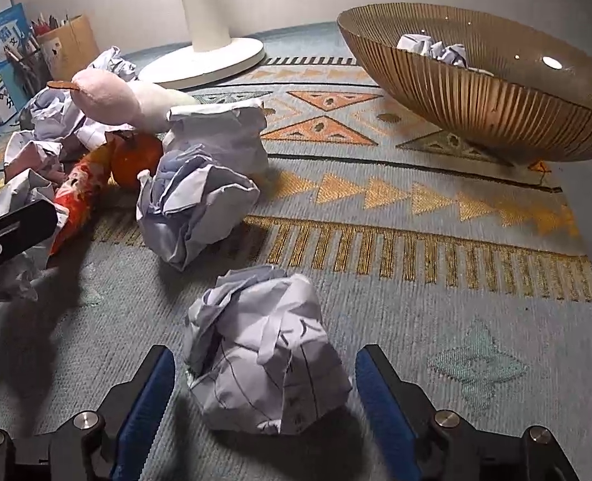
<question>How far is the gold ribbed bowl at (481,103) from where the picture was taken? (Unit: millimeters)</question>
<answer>150 millimeters</answer>
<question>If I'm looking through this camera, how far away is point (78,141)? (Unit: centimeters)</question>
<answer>23.2 centimeters</answer>
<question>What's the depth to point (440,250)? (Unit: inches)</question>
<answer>6.2 inches</answer>
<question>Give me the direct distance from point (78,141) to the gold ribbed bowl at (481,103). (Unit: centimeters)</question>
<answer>28.6 centimeters</answer>
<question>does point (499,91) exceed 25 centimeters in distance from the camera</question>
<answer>No</answer>
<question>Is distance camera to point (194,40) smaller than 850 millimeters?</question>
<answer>Yes</answer>
